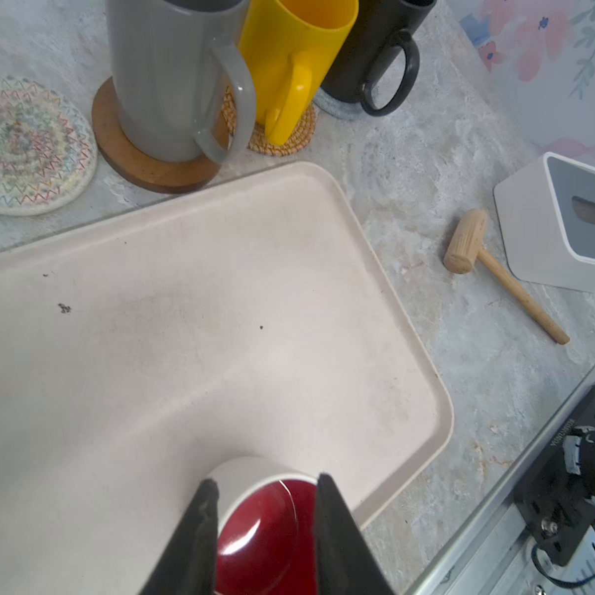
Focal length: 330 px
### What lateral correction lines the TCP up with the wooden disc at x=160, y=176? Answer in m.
0.076m left

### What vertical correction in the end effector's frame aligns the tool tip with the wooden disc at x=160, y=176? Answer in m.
0.054m up

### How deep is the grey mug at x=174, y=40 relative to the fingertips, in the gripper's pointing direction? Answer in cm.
15.7cm

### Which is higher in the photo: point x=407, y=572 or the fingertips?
the fingertips

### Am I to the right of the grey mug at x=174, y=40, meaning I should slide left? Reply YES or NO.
YES

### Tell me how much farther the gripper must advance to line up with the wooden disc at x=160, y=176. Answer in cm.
21.9cm

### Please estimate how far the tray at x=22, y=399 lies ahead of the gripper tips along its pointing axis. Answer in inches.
3.9in

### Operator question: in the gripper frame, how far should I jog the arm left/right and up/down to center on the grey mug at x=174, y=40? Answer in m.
0.043m left and 0.126m up

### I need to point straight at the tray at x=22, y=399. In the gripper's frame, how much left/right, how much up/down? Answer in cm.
14.5cm left and 5.3cm down

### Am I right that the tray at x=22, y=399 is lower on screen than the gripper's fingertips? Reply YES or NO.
NO

